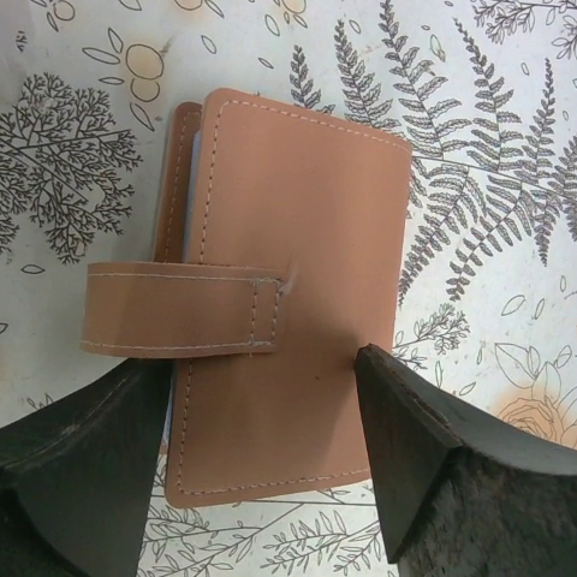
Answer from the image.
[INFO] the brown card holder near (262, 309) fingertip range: 2.1 cm
